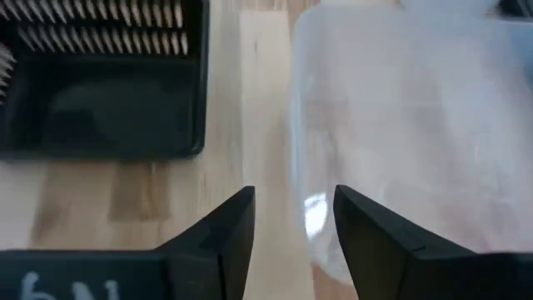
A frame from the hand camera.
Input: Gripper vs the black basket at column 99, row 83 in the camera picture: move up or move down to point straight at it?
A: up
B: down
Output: A: up
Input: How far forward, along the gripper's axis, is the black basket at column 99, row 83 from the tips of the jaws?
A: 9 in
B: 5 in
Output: B: 5 in
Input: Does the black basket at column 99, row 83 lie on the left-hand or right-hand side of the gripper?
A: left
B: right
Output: A: left
